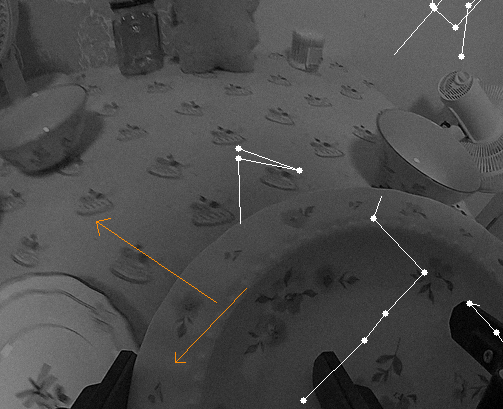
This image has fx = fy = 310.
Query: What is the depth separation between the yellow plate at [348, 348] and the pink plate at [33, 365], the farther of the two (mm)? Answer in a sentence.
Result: The pink plate at [33, 365] is farther by 39 mm.
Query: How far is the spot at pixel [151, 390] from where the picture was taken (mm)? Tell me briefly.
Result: Approximately 84 mm.
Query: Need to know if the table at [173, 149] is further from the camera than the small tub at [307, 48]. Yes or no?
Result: no
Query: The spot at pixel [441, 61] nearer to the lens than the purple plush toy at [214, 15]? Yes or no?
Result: no
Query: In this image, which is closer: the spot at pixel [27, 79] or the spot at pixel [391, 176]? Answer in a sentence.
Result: The spot at pixel [391, 176] is nearer the lens.
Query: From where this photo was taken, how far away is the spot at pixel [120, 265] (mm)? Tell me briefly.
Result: Maybe 230 mm.
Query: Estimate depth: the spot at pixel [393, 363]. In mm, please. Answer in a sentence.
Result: The camera is 116 mm from the spot at pixel [393, 363].
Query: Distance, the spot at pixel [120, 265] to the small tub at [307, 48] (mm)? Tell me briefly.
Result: Just about 454 mm.
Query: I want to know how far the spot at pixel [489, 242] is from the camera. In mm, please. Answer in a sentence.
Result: It's 126 mm away.
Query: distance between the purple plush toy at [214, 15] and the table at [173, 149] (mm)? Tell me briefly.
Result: Just about 245 mm.
